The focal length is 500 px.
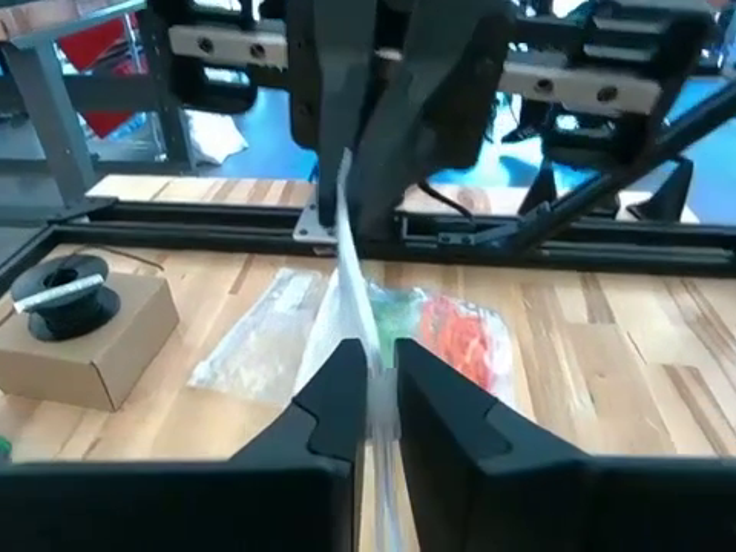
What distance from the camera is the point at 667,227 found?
52.5 centimetres

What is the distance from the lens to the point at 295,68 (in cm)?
16.9

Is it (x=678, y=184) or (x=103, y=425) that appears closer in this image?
(x=103, y=425)

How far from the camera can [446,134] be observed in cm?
17.1

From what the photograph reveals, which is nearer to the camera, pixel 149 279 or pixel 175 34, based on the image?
pixel 175 34

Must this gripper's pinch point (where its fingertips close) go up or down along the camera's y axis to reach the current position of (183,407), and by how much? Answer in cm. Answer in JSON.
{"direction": "down", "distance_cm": 7.9}

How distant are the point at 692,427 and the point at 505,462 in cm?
37.0

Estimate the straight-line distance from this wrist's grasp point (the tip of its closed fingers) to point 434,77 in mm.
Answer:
85

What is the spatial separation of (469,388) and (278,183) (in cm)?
62.3

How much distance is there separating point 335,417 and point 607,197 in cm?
45.1

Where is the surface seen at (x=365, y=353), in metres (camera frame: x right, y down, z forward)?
(-0.001, 0.015, 0.097)

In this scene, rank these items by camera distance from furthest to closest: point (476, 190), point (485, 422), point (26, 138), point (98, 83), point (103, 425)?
point (26, 138) → point (98, 83) → point (476, 190) → point (103, 425) → point (485, 422)

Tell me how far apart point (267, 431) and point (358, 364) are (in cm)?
2.8

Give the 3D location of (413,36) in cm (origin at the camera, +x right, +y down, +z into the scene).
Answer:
(1.3, -7.0, 14.5)

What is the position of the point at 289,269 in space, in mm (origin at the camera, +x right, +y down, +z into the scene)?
(-82, -7, 506)

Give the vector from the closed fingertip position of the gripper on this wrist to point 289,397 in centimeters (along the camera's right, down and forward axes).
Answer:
(-6.3, 7.2, 26.0)

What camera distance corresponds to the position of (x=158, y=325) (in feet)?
1.335

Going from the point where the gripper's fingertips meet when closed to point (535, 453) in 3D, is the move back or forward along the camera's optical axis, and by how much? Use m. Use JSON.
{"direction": "back", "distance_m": 0.049}

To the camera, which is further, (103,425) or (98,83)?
(98,83)

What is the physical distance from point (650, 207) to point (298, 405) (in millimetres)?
602

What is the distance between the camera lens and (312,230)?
526 mm

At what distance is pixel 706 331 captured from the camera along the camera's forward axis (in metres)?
0.433

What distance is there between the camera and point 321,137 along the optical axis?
13.1 centimetres

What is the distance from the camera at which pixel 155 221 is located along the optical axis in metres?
0.581

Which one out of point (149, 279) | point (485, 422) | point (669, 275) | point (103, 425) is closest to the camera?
point (485, 422)

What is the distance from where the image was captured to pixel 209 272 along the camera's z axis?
19.91 inches

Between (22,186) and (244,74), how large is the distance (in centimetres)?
201.6
